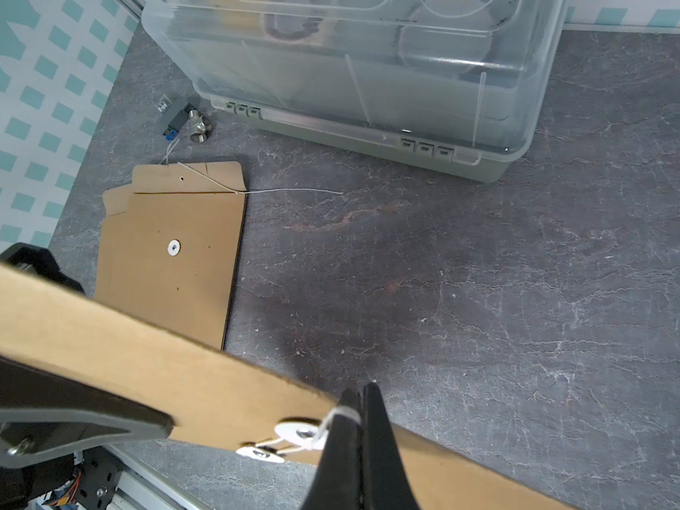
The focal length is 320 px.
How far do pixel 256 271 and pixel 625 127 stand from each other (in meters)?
0.519

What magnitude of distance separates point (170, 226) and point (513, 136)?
523mm

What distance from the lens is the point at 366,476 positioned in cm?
7.2

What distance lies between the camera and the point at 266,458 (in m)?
0.169

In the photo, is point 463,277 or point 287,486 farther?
point 287,486

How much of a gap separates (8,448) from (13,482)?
0.434 m

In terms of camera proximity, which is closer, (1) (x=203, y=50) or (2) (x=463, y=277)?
(1) (x=203, y=50)

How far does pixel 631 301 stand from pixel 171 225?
0.647m

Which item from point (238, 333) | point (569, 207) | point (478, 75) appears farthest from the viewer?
point (238, 333)

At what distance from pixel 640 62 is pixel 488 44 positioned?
31.7 centimetres

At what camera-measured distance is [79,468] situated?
1.715ft

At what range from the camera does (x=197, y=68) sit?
0.381m

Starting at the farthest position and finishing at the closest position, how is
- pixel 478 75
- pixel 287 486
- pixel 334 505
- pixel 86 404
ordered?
pixel 287 486 → pixel 478 75 → pixel 86 404 → pixel 334 505

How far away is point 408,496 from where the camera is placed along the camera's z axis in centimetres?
6.4

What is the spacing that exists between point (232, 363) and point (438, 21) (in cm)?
25.6

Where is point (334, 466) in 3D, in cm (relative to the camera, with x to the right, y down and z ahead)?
(-0.1, 4.2, 7.2)

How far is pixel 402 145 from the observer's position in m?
0.332

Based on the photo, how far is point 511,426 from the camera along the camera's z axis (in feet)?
1.170

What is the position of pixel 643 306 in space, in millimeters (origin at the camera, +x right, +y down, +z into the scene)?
(332, 52, 330)

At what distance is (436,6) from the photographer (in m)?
0.228

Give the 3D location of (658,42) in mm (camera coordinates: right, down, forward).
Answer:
(398, -247, 357)

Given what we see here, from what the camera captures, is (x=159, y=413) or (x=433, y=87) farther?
(x=433, y=87)

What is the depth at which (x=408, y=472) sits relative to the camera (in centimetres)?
11.7
